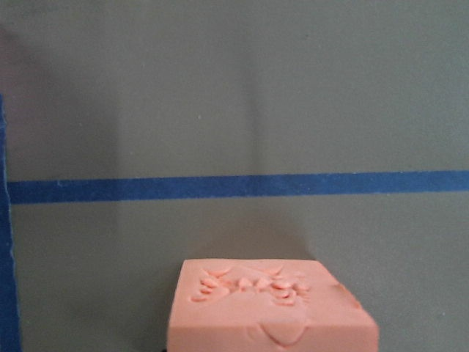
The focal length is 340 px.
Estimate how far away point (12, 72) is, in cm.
14.2
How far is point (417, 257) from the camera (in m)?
0.165
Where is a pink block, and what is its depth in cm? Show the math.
Location: (262, 304)
Opposite edges: (173, 305), (360, 305)
Apparent span = 360 - 173 = 187 px
Actual span ~ 6.2 cm
Distance = focal length * actual span / apparent span = 340 * 6.2 / 187 = 11.3 cm
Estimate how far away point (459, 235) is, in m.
0.165
